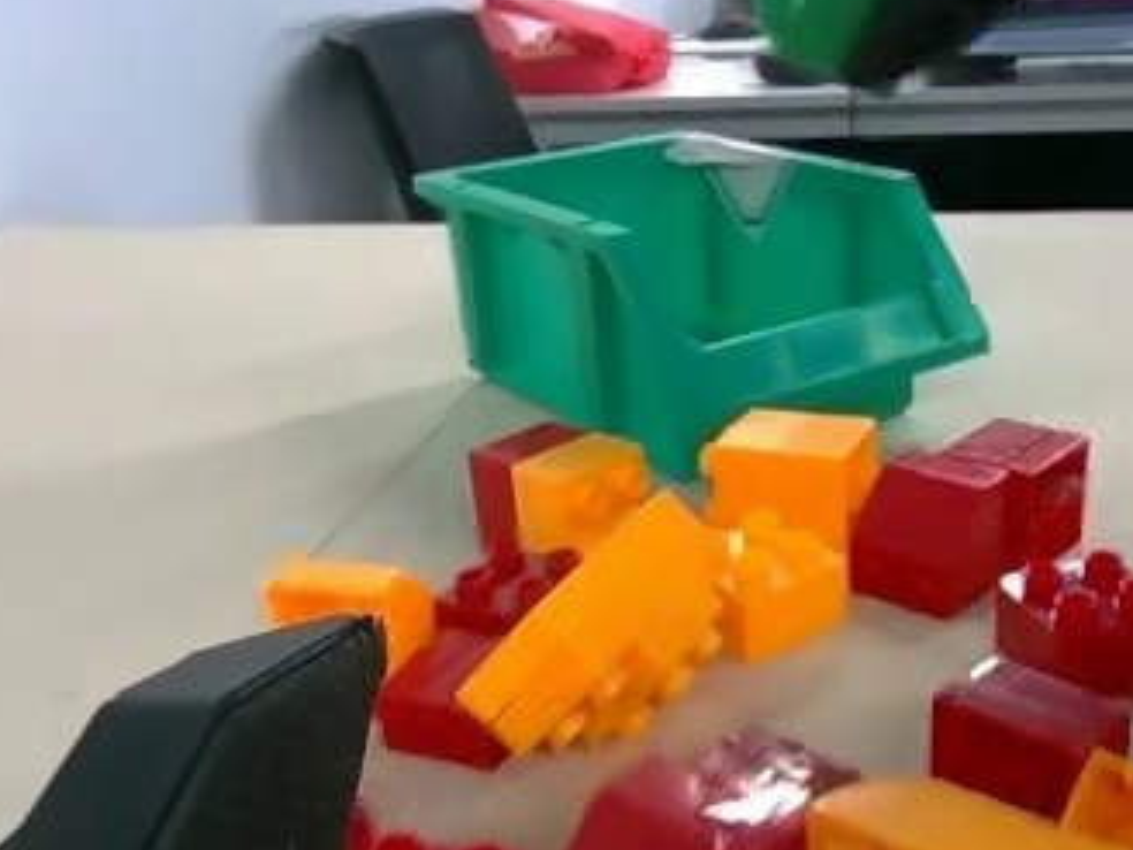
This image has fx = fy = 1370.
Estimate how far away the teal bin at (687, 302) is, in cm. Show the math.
Physical size ≈ 18.0 cm
Opposite edges: (467, 340), (951, 257)
Size in pixels = sqrt((951 - 467)^2 + (340 - 257)^2) = 491 px
Distance from the camera = focal length * physical size / size in pixels = 1370 * 18.0 / 491 = 50.2 cm
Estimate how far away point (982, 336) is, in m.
0.464
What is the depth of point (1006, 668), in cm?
28.2
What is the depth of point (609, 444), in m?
0.376
